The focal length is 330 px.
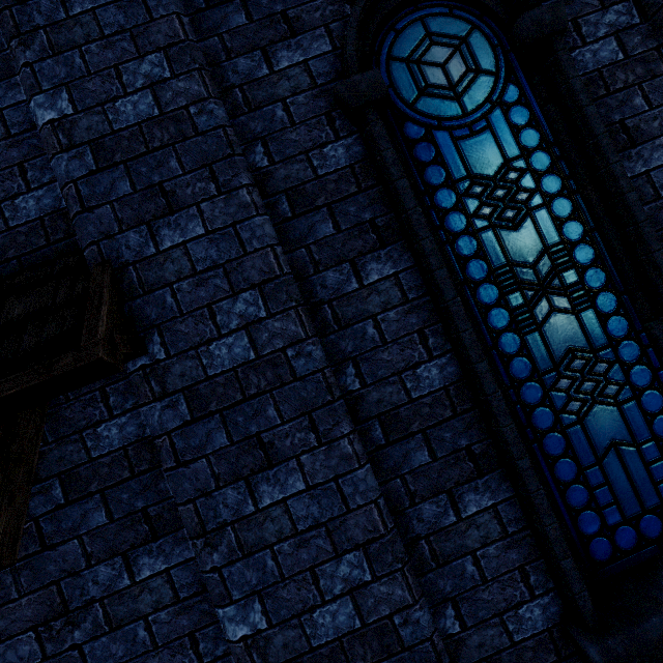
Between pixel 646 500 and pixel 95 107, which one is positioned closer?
pixel 95 107

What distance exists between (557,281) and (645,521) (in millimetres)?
1546

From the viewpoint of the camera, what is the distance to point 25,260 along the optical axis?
2020mm

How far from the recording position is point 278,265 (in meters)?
1.83

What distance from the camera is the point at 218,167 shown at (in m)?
1.87

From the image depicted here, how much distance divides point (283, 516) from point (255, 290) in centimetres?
121

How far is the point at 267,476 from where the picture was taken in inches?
69.1

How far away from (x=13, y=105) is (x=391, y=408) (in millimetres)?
3025

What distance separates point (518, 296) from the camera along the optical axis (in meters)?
2.09

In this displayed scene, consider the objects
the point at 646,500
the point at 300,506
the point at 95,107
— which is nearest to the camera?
the point at 300,506

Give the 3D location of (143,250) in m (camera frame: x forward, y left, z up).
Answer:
(1.83, 1.04, 0.45)

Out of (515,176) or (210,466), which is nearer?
(210,466)

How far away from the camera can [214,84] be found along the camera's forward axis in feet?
6.97

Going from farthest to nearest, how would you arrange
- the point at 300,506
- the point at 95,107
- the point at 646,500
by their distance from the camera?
the point at 646,500, the point at 95,107, the point at 300,506

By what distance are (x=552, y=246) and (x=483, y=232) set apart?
1.48ft

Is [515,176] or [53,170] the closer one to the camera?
[53,170]

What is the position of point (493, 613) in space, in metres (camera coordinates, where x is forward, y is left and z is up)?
(1.93, -0.94, -1.64)

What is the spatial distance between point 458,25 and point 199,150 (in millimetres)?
1924

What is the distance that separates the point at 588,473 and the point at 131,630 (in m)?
2.84

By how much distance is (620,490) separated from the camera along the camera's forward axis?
2.02 m

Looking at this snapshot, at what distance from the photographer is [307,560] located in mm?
1727

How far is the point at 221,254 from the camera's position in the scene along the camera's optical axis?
6.01ft

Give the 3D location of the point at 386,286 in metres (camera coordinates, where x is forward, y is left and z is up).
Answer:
(2.05, -0.34, 0.28)
